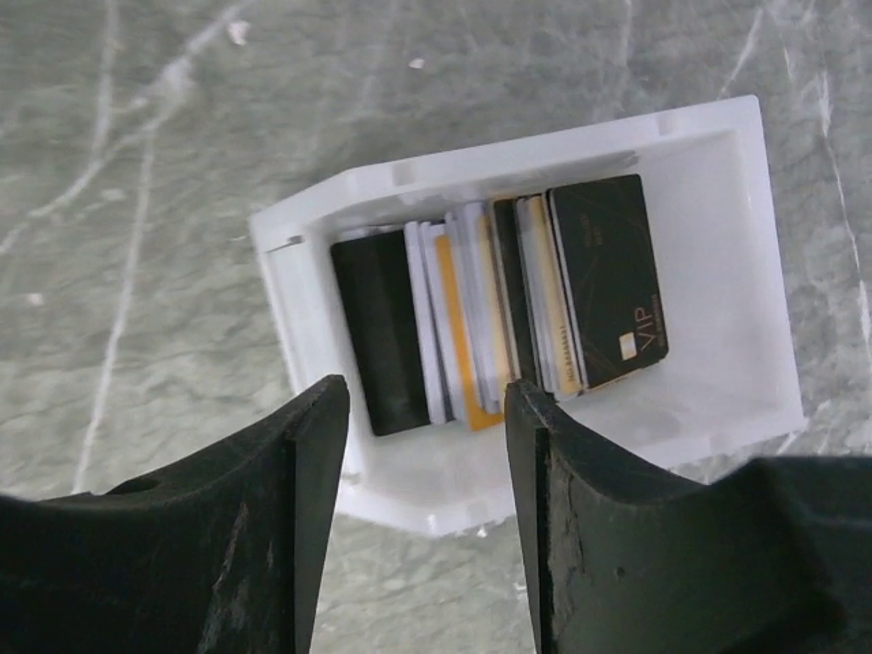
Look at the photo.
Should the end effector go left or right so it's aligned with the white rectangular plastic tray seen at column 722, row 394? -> right
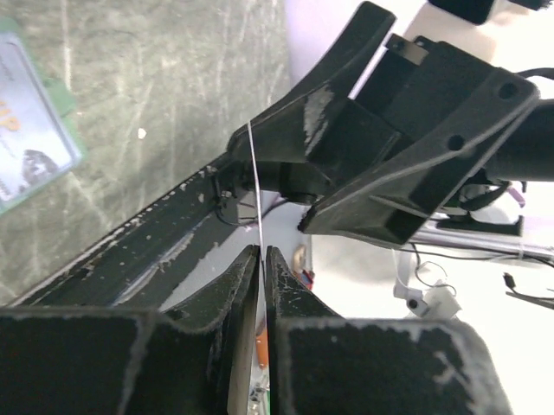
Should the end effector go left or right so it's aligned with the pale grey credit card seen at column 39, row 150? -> left
